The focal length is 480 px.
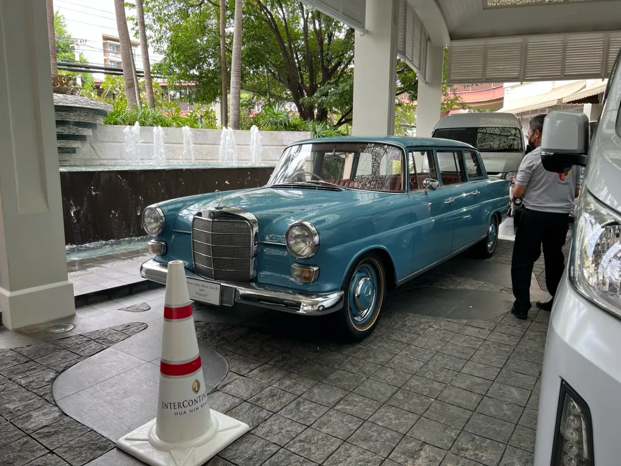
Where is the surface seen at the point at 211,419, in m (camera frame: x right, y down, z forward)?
(-0.53, 1.01, 2.61)

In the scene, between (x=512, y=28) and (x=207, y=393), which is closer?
(x=207, y=393)

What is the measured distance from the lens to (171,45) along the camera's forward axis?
20.4 metres

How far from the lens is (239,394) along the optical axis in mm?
3018

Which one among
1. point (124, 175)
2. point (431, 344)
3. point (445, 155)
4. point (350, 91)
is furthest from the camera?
point (350, 91)

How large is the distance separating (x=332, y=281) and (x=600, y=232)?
2080 mm

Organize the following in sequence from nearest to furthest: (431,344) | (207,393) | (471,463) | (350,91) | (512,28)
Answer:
(471,463), (207,393), (431,344), (512,28), (350,91)

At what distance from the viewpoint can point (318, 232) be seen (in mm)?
3293

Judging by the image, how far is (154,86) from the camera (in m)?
26.2

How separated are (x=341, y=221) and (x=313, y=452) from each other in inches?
63.0

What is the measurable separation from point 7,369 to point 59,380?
0.46 m

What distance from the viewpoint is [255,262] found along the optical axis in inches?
140

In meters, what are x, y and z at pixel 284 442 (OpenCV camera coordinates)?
(-0.14, 1.10, 2.53)

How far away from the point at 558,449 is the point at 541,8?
48.8 ft

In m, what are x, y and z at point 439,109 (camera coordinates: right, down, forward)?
(4.19, -4.01, 15.61)

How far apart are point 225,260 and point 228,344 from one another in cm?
68

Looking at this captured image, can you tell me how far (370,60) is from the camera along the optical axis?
916 cm

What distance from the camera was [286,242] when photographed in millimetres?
3354

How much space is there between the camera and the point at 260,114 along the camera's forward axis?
693 inches

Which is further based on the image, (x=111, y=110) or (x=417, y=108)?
(x=417, y=108)

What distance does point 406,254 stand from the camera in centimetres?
425

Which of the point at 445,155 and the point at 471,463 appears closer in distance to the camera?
the point at 471,463

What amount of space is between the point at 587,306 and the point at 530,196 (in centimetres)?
305
